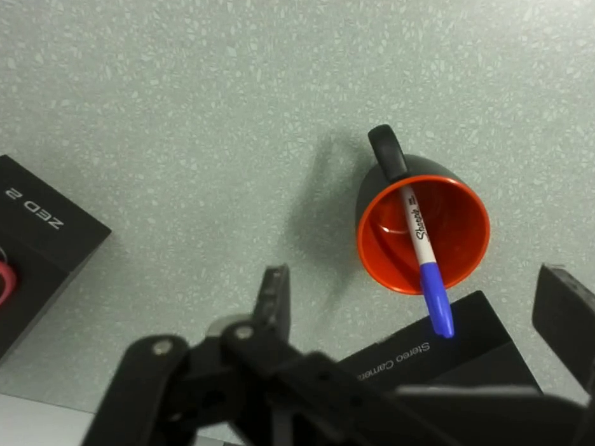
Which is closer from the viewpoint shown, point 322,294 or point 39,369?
point 322,294

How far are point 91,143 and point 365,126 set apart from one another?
0.22 m

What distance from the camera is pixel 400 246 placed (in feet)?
1.22

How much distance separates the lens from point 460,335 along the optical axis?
38.6cm

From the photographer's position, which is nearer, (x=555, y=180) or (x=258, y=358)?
(x=258, y=358)

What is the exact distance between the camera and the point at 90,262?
1.393 feet

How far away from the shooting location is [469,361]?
35.8 cm

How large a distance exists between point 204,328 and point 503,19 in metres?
0.36

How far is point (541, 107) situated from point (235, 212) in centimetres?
25.9

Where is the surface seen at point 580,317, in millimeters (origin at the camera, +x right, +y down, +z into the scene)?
(80, 27, 129)

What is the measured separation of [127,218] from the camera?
0.41 meters

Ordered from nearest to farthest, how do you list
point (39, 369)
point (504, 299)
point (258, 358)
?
point (258, 358) → point (504, 299) → point (39, 369)

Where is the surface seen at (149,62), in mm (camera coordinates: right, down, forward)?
(-110, -120, 355)

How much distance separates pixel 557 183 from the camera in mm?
377

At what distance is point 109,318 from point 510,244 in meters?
0.37

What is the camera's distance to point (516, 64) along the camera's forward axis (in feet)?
1.12

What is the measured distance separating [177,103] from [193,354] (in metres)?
0.29

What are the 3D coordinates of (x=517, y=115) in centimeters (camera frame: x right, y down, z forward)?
(17.1, -8.4, 35.7)

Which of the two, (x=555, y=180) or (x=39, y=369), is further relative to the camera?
(x=39, y=369)

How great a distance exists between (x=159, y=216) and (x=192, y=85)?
0.381 ft

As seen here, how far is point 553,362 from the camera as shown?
449 millimetres

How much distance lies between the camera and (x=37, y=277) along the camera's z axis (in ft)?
1.12

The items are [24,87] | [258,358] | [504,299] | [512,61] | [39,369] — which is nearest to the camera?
[258,358]
